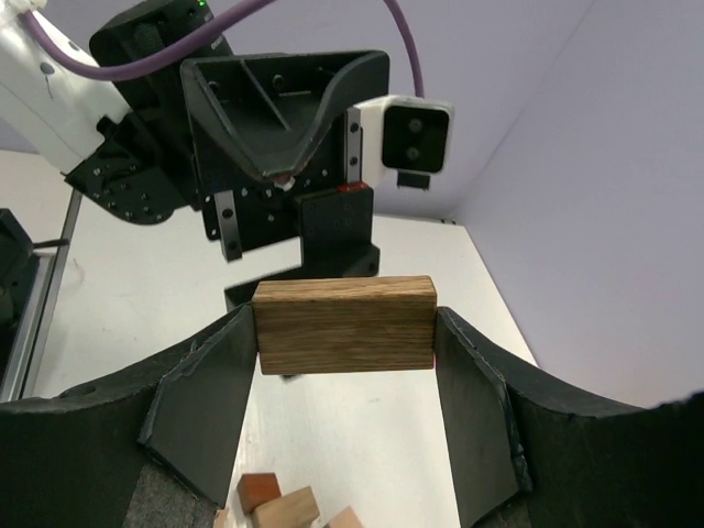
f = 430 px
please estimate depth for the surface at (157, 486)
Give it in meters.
0.074
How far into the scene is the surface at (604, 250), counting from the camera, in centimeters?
63.0
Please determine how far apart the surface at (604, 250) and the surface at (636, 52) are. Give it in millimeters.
281
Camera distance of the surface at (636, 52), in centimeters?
60.2
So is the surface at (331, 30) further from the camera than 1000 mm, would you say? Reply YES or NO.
NO
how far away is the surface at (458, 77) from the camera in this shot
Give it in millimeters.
719
